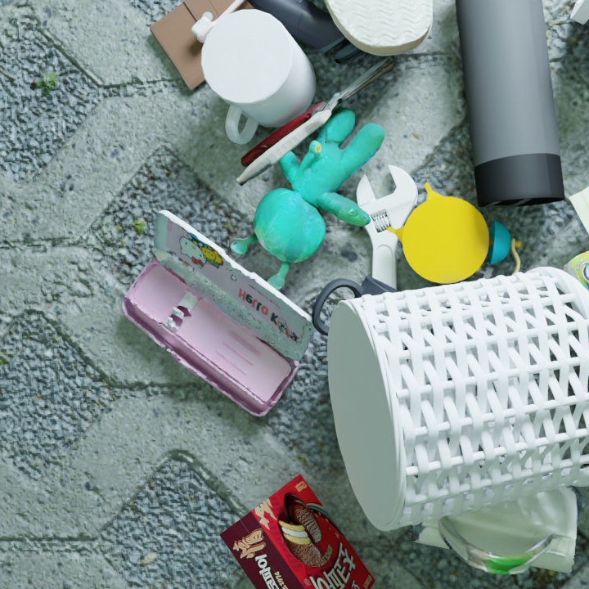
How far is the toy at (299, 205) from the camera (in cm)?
75.3
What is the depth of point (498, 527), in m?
0.63
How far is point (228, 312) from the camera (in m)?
0.74
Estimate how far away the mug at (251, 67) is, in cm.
75.6
